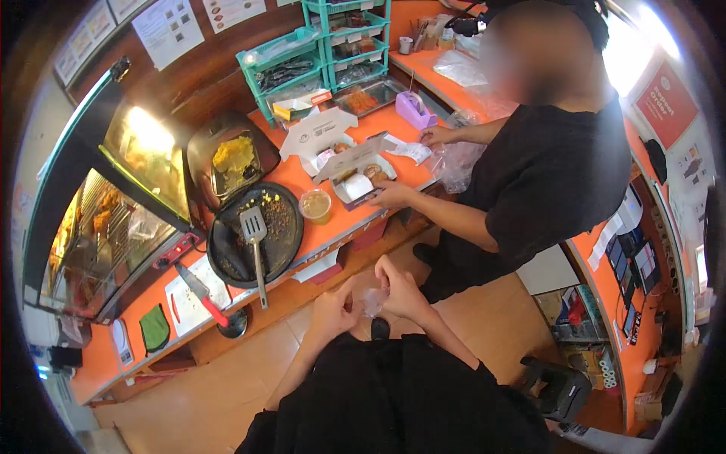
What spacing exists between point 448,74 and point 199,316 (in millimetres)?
1403

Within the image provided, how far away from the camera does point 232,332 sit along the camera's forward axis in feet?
3.720

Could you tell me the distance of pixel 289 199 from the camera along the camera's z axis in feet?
2.274

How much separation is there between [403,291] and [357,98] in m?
0.841

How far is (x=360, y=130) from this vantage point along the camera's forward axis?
84.2 cm

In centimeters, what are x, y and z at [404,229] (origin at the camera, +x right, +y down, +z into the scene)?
(23.4, -3.4, 145.5)

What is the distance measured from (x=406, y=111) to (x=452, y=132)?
256mm

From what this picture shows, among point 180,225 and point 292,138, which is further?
point 180,225

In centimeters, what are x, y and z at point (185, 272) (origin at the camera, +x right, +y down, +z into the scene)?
(-66.7, 13.7, 65.2)

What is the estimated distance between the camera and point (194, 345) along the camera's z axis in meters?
1.038

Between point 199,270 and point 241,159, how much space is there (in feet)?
1.493

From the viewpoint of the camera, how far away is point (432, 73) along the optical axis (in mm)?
1091

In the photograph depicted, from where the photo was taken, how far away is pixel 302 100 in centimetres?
78.5

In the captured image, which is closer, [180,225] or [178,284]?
[178,284]

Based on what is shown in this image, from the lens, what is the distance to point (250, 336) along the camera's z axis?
118.5cm

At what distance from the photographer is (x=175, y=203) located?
0.535 meters

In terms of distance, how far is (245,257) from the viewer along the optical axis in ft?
2.099

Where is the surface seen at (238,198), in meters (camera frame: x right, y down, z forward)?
(-0.442, -0.126, 0.706)

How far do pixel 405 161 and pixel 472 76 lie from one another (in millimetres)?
557

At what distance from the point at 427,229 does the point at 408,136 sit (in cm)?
61.3
